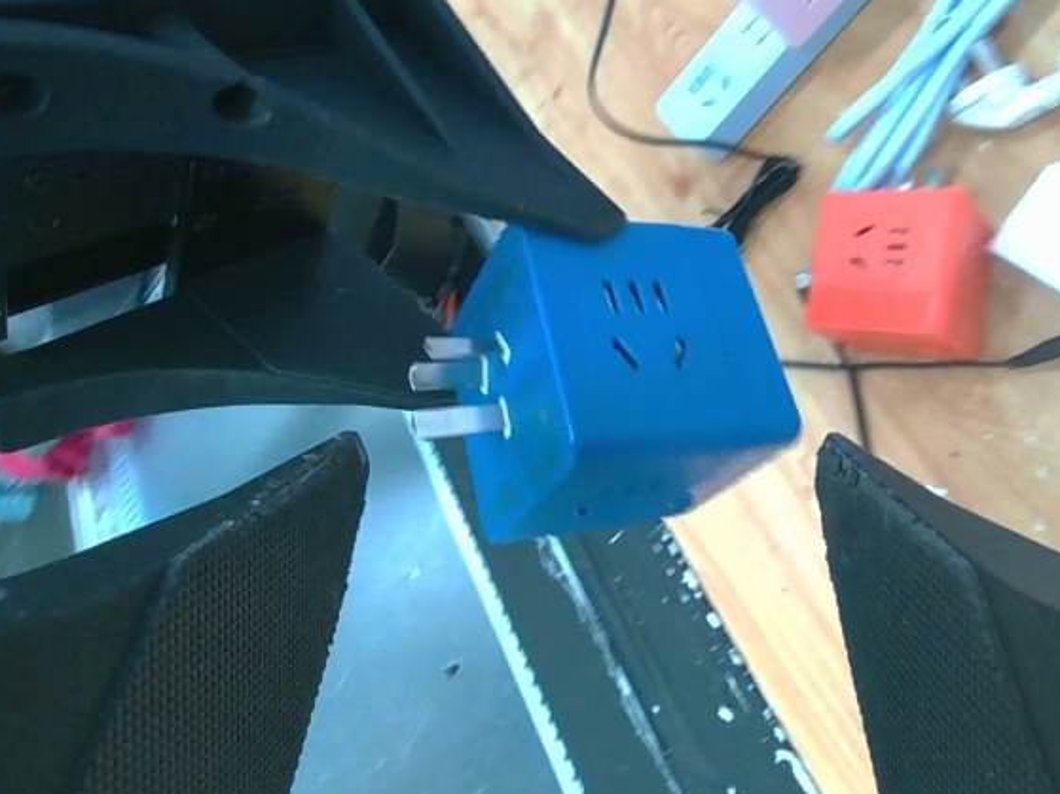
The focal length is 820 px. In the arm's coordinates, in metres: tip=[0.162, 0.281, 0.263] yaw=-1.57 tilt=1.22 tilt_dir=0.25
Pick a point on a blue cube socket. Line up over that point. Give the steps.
Blue cube socket: at (609, 362)
Where the gripper would land: (627, 458)
Error right in the picture: about -0.004 m
Error up in the picture: about 0.020 m
Picture right, in the arm's axes = (cos(yaw), sin(yaw)) = (cos(-1.57), sin(-1.57)) = (0.001, -1.000)
Picture up, in the arm's axes = (-sin(yaw), cos(yaw)) = (1.000, 0.001)
Move = error right * picture right + error up * picture up = -0.004 * (0.001, -1.000) + 0.020 * (1.000, 0.001) = (0.020, 0.004) m
Goal = tip + move = (0.162, 0.281) + (0.020, 0.004) = (0.182, 0.285) m
Distance to move = sqrt(0.020^2 + 0.004^2) = 0.02040 m
Lined up already (within 0.02 m)? 0.02040 >= 0.02, so no
